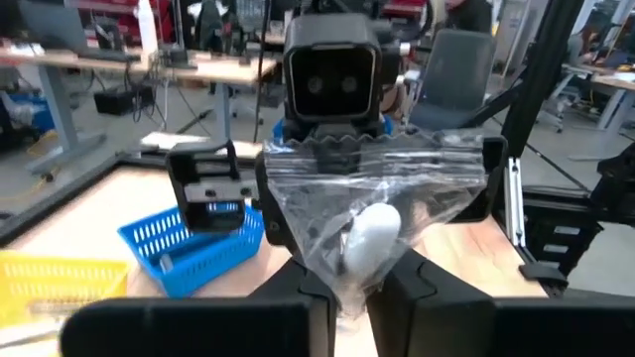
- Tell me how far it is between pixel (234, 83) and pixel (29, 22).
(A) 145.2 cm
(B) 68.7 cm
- (A) 145.2 cm
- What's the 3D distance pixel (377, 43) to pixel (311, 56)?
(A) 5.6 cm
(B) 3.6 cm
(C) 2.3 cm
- (B) 3.6 cm
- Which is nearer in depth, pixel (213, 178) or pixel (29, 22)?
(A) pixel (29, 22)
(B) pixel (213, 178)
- (B) pixel (213, 178)
